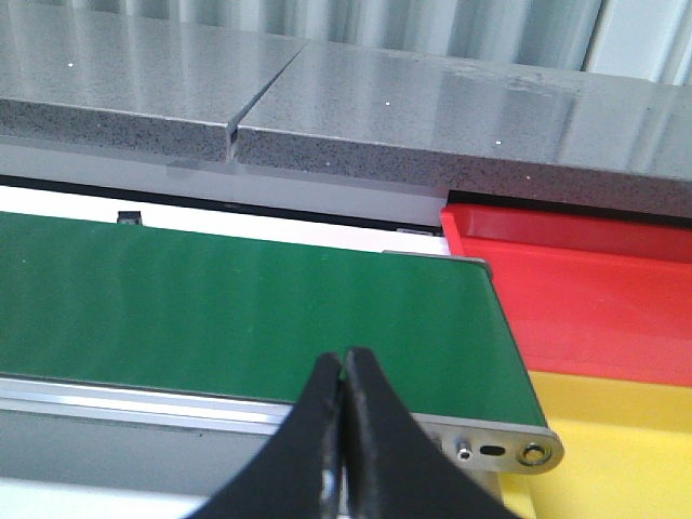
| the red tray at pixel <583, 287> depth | 49.6 cm. |
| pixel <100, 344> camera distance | 26.7 cm. |
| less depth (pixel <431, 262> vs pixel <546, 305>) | Pixel <431, 262>. |
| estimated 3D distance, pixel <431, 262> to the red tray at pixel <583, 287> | 20.5 cm. |
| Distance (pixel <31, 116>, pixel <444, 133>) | 40.5 cm. |
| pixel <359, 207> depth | 55.9 cm. |
